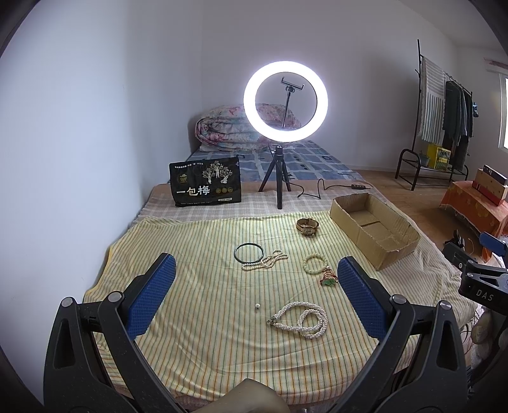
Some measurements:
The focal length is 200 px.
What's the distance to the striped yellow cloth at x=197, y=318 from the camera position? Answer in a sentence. I'd estimate 0.292 metres.
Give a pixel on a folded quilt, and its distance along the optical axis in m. x=229, y=127, 1.254 metres
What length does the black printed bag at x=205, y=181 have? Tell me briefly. 0.235 metres.
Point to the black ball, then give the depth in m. The camera can't see the black ball from here.
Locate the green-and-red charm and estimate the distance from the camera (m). x=329, y=281, 0.361 metres
